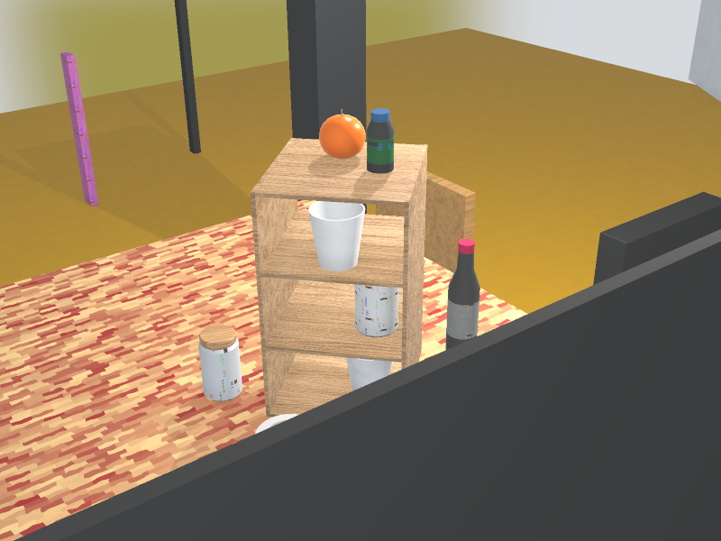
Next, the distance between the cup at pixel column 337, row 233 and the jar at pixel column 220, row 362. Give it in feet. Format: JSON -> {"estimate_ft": 1.1}
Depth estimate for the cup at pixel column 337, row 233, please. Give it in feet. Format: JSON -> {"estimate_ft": 4.4}
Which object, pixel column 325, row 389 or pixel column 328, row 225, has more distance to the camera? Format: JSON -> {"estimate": "pixel column 325, row 389"}
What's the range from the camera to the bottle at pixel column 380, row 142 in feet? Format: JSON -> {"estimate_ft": 4.5}
